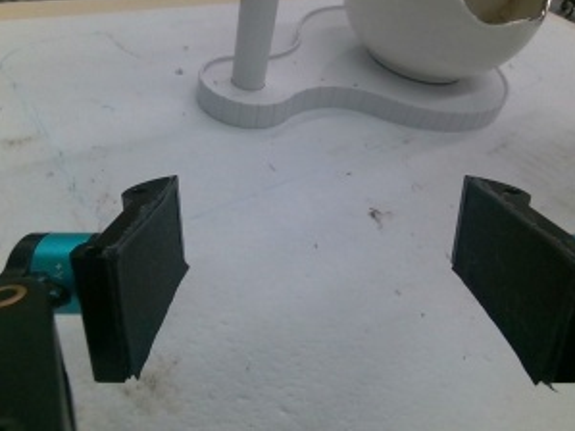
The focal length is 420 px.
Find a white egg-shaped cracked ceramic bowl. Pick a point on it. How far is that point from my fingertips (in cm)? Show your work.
Where the fingertips would meet: at (318, 227), depth ≈ 11.4 cm
White egg-shaped cracked ceramic bowl: at (443, 22), depth ≈ 24.2 cm
Forward = object depth - fingertip depth = 24.2 - 11.4 = 12.8 cm
Right of the fingertips ≈ 8.4 cm
Down from the fingertips ≈ -11.1 cm
Total distance = √(forward² + right² + down²) = √(12.8² + 8.4² + (-11.1)²) = 18.9 cm
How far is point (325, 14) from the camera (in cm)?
35.9
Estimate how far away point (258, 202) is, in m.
0.202
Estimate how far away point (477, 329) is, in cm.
17.3
